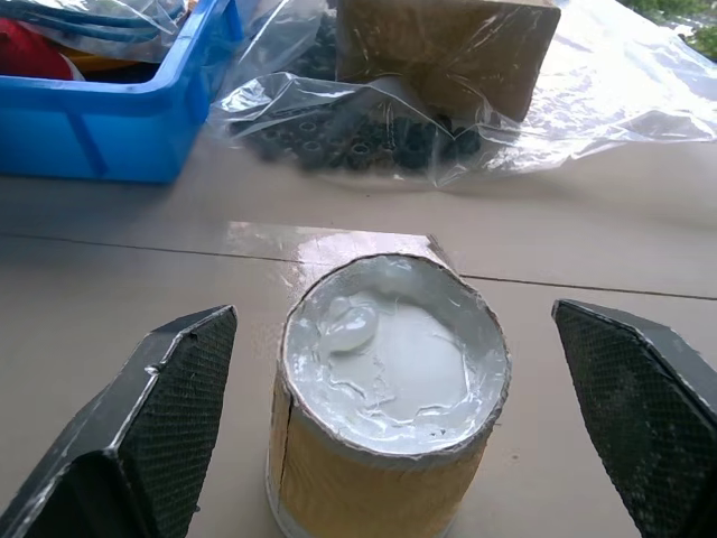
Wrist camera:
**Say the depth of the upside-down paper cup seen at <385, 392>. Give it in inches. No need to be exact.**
4 in

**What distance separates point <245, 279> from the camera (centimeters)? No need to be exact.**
22 cm

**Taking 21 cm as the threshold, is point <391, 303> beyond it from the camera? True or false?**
false

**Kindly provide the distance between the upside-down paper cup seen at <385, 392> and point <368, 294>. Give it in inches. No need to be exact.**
1 in

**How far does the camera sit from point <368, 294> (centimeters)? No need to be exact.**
11 cm

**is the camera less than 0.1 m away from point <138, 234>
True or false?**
false

